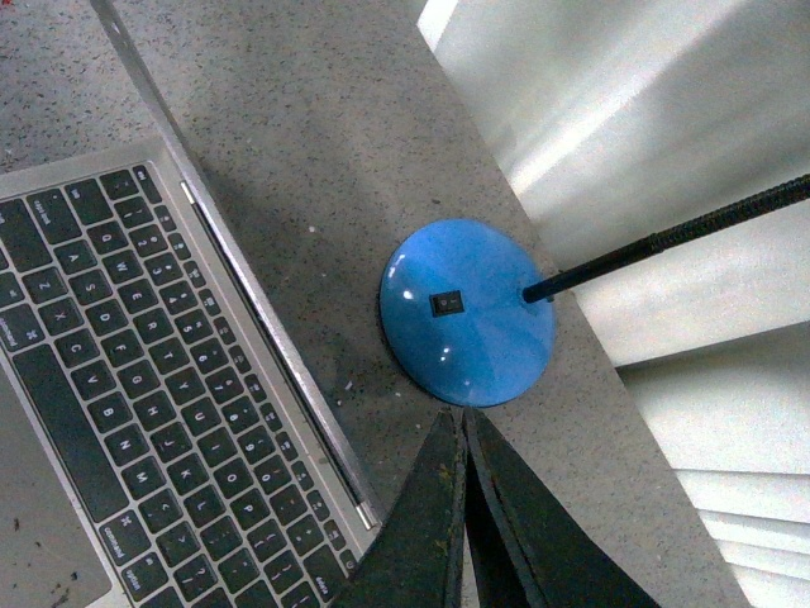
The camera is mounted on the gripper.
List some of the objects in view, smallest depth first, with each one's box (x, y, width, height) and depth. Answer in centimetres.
silver laptop: [0, 1, 377, 607], 26.6 cm
blue desk lamp: [380, 174, 430, 234], 34.1 cm

